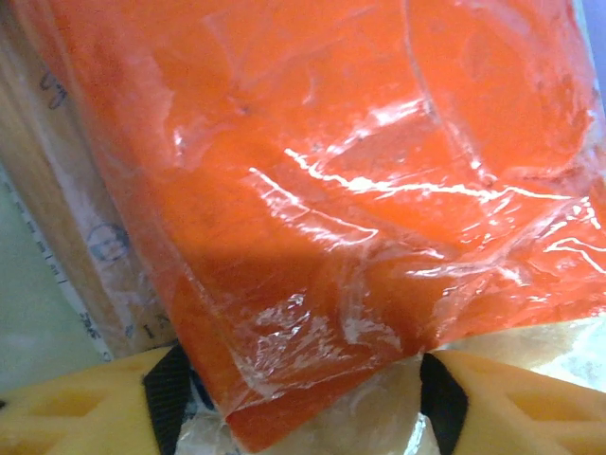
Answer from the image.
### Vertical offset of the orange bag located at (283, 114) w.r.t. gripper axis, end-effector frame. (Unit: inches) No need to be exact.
Moving 2in up aligns it.

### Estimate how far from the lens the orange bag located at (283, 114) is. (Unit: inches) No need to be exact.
Its depth is about 3in.

